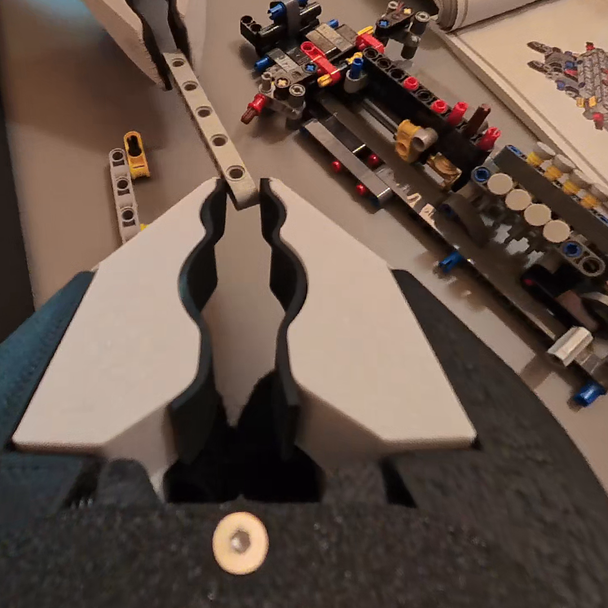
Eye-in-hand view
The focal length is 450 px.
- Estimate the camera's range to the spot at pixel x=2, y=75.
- 20.0 cm.
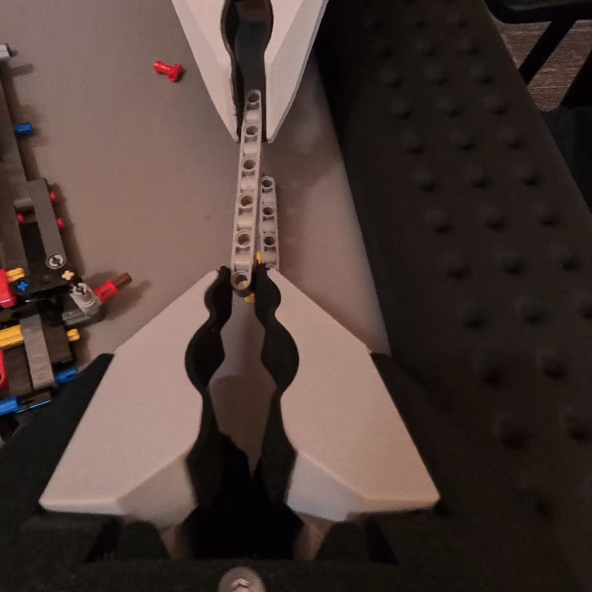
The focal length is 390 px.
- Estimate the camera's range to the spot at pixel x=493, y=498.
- 6.8 cm.
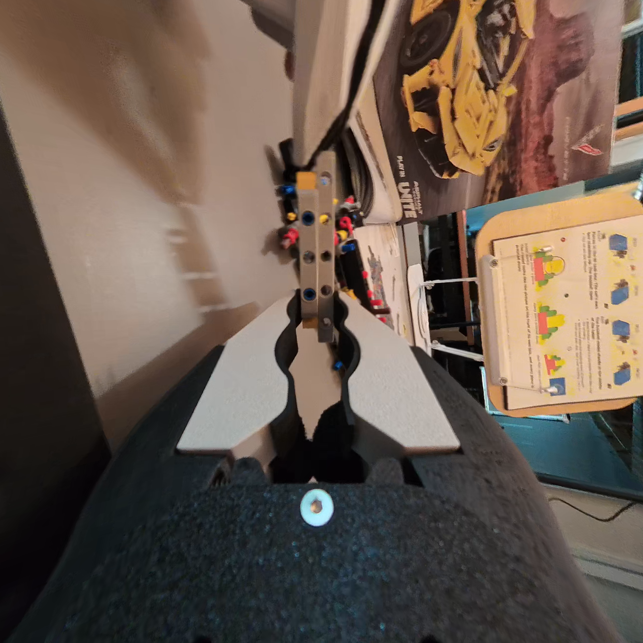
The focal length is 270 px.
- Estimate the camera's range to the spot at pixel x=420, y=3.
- 33.5 cm.
